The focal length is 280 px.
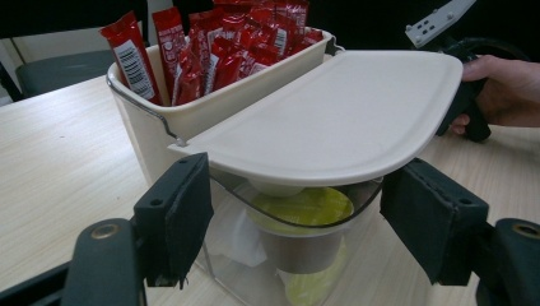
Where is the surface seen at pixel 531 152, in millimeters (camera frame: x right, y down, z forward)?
(328, -1, 345)

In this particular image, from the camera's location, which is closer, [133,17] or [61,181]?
[133,17]

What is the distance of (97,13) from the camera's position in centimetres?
87.4

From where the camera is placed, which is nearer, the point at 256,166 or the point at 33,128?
the point at 256,166

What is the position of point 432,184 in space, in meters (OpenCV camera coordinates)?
(0.045, 0.009, 0.076)

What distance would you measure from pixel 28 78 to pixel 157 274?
1263 millimetres

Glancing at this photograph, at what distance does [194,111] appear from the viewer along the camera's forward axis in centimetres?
12.7

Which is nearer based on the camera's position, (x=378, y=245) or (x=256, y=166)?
(x=256, y=166)

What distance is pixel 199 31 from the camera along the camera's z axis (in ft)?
0.55

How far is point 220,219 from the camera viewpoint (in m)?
0.16

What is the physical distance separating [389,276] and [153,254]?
0.20m

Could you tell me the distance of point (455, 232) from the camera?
6.8 centimetres

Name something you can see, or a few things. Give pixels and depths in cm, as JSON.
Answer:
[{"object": "cream bin", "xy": [191, 111], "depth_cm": 12.6}]

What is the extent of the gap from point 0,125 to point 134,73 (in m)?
0.32

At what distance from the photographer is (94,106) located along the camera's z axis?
0.39 metres

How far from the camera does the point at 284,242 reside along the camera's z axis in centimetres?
12.4

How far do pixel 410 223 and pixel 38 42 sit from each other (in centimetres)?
164.5

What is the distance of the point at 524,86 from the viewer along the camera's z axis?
27.4 cm
